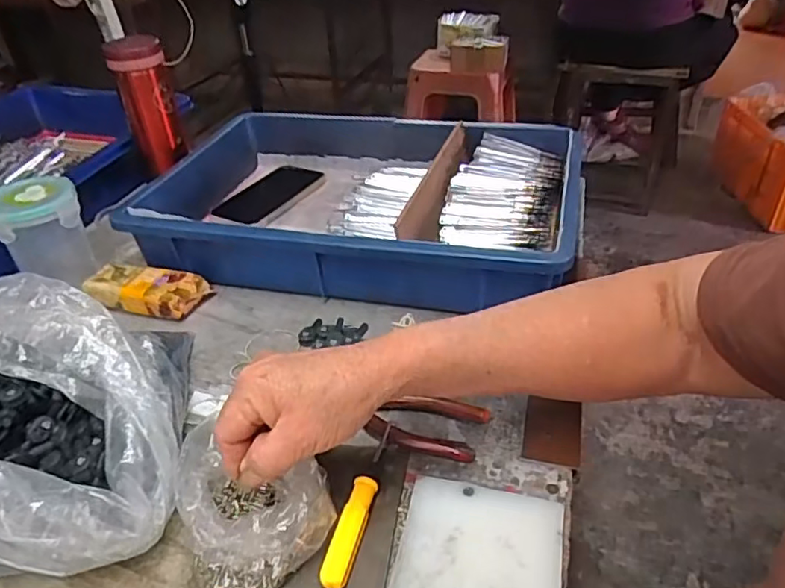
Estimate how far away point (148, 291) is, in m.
0.549
